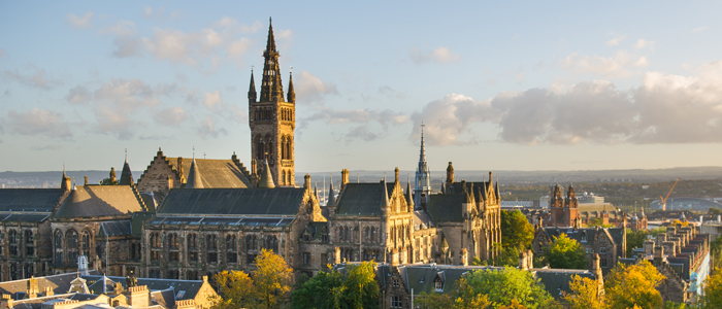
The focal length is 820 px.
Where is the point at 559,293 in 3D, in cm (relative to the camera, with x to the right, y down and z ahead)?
(1931, 1349, 7988)

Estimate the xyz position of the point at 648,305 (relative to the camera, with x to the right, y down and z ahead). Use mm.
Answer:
(26950, 14177, 77062)

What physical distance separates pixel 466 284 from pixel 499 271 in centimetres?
340

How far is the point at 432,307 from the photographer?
7750 centimetres

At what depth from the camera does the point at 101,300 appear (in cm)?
7538

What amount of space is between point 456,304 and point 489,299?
3.17m

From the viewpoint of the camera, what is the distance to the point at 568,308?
75875 millimetres

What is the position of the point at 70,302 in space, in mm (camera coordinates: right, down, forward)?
(-25407, 12952, 71875)

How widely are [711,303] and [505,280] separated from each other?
847 inches

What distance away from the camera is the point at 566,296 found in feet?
247

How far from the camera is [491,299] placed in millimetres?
75062

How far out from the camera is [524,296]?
245 ft

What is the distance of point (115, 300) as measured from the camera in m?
77.0

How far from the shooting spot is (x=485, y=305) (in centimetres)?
7388

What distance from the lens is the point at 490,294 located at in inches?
2960

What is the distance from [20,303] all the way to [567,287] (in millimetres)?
51913
